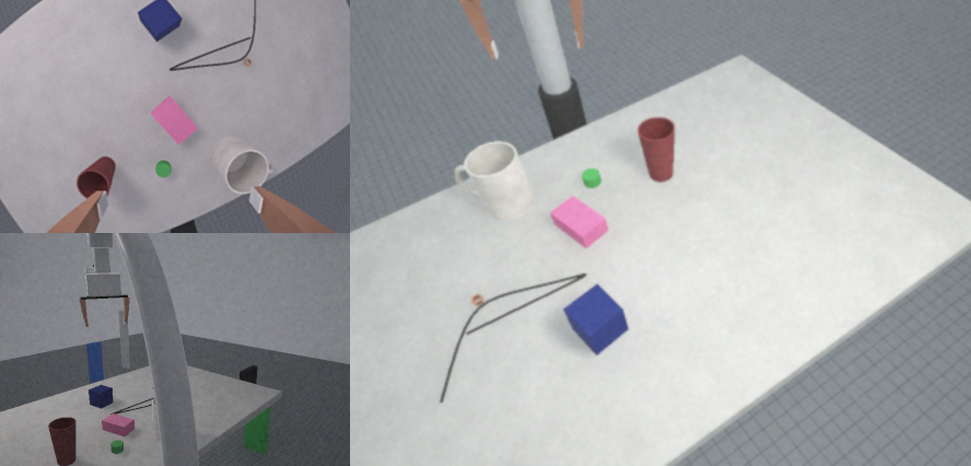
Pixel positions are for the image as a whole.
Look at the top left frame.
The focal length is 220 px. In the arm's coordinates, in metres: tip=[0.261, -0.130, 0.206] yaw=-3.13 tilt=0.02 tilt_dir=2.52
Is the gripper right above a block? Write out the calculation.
Block: pixel (174, 119)
Going straight down, the gripper lands at: (166, 123)
Gap right in the picture ≈ 0.014 m
Gap up in the picture ≈ 0.008 m
Picture right, in the arm's axes = (cos(yaw), sin(yaw)) = (cos(-3.13), sin(-3.13)) = (-1.000, -0.012)
Picture up, in the arm's axes = (-sin(yaw), cos(yaw)) = (0.012, -1.000)
Move = gap right × picture right + gap up × picture up = 0.014 × (-1.000, -0.012) + 0.008 × (0.012, -1.000) = (-0.014, -0.008) m
Goal = tip + move = (0.261, -0.130) + (-0.014, -0.008) = (0.247, -0.138) m
Distance to move = √((-0.014)² + (-0.008)²) = 0.016 m
Lined up (within 0.02 m)? 0.016 < 0.02, so yes
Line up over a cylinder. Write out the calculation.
Cylinder: pixel (163, 168)
Going straight down, the gripper lands at: (166, 123)
Gap right in the picture ≈ -0.009 m
Gap up in the picture ≈ -0.098 m
Picture right, in the arm's axes = (cos(yaw), sin(yaw)) = (cos(-3.13), sin(-3.13)) = (-1.000, -0.012)
Picture up, in the arm's axes = (-sin(yaw), cos(yaw)) = (0.012, -1.000)
Move = gap right × picture right + gap up × picture up = -0.009 × (-1.000, -0.012) + (-0.098) × (0.012, -1.000) = (0.008, 0.098) m
Goal = tip + move = (0.261, -0.130) + (0.008, 0.098) = (0.269, -0.032) m
Distance to move = √(0.008² + 0.098²) = 0.098 m
Lined up before moving (within 0.02 m)? 0.098 ≥ 0.02, so no
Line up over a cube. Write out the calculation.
Cube: pixel (159, 18)
Going straight down, the gripper lands at: (166, 123)
Gap right in the picture ≈ -0.009 m
Gap up in the picture ≈ 0.203 m
Picture right, in the arm's axes = (cos(yaw), sin(yaw)) = (cos(-3.13), sin(-3.13)) = (-1.000, -0.012)
Picture up, in the arm's axes = (-sin(yaw), cos(yaw)) = (0.012, -1.000)
Move = gap right × picture right + gap up × picture up = -0.009 × (-1.000, -0.012) + 0.203 × (0.012, -1.000) = (0.011, -0.203) m
Goal = tip + move = (0.261, -0.130) + (0.011, -0.203) = (0.272, -0.333) m
Distance to move = √(0.011² + (-0.203)²) = 0.203 m
Lined up before moving (within 0.02 m)? 0.203 ≥ 0.02, so no
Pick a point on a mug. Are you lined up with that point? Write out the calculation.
Mug: pixel (242, 166)
Going straight down, the gripper lands at: (166, 123)
Gap right in the picture ≈ 0.175 m
Gap up in the picture ≈ -0.108 m
Picture right, in the arm's axes = (cos(yaw), sin(yaw)) = (cos(-3.13), sin(-3.13)) = (-1.000, -0.012)
Picture up, in the arm's axes = (-sin(yaw), cos(yaw)) = (0.012, -1.000)
Move = gap right × picture right + gap up × picture up = 0.175 × (-1.000, -0.012) + (-0.108) × (0.012, -1.000) = (-0.176, 0.106) m
Goal = tip + move = (0.261, -0.130) + (-0.176, 0.106) = (0.085, -0.024) m
Distance to move = √((-0.176)² + 0.106²) = 0.205 m
Lined up (within 0.02 m)? 0.205 ≥ 0.02, so no
